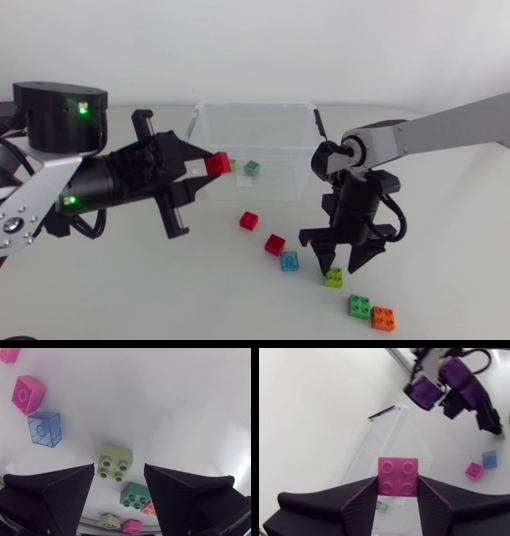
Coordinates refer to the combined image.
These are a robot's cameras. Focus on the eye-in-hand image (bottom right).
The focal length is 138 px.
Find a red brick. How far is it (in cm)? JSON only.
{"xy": [397, 475], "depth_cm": 10.5}
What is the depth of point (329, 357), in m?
0.688
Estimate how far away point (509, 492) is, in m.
0.186
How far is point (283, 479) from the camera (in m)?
0.444
